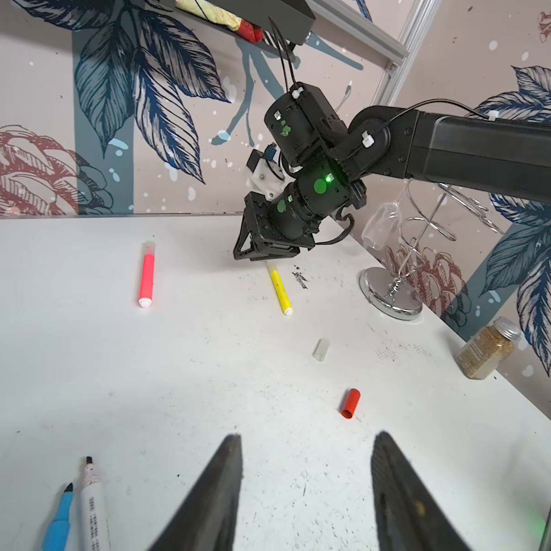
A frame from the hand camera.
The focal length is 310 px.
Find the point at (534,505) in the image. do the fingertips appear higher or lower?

Higher

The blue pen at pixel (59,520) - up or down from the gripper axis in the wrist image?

Down

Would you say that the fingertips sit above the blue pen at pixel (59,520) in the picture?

Yes

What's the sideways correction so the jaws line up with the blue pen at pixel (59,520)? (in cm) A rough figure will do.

18 cm to the left

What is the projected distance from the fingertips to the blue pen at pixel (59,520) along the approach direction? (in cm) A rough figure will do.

Around 6 cm

